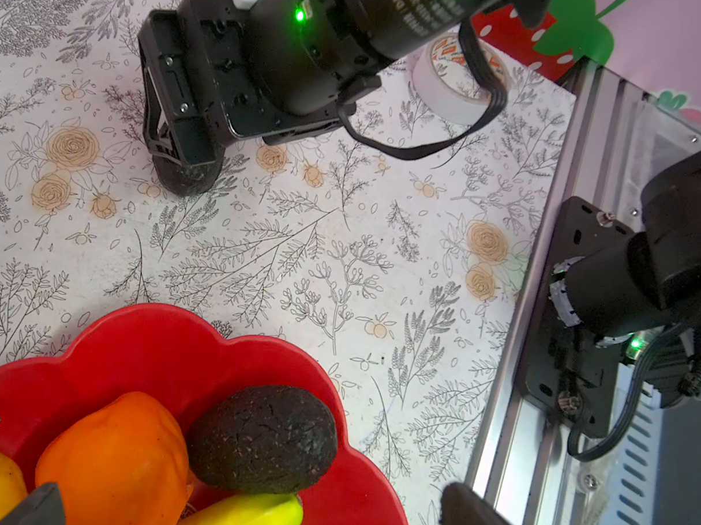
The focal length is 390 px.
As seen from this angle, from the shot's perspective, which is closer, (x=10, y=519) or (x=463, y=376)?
(x=10, y=519)

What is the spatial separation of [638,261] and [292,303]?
240 mm

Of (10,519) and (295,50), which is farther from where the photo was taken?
(295,50)

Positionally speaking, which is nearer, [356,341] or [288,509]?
[288,509]

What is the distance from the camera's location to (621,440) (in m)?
0.347

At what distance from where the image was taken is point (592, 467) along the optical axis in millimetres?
328

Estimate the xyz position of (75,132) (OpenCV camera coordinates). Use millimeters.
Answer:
(-217, -97, 270)

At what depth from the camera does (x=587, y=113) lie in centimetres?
49.5

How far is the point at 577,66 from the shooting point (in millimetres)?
547

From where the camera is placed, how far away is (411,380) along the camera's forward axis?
299 millimetres

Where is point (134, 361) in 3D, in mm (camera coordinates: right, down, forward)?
(-124, 54, 201)

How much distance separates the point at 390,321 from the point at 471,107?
219mm

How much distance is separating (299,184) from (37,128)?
21.3cm

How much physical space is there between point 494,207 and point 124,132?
330 mm

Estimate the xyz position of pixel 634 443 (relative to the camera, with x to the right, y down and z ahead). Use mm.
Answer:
(210, 130, 351)

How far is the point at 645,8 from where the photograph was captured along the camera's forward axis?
50.2 centimetres

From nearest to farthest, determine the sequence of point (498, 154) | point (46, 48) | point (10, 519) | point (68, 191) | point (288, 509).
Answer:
1. point (10, 519)
2. point (288, 509)
3. point (68, 191)
4. point (46, 48)
5. point (498, 154)

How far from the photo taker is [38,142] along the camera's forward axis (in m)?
0.256

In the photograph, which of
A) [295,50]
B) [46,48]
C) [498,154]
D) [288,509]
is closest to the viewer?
[295,50]

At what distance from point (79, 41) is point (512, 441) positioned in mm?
464

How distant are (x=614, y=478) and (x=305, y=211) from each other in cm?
29.3

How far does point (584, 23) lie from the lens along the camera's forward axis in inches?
20.55

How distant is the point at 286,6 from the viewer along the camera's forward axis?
172 mm
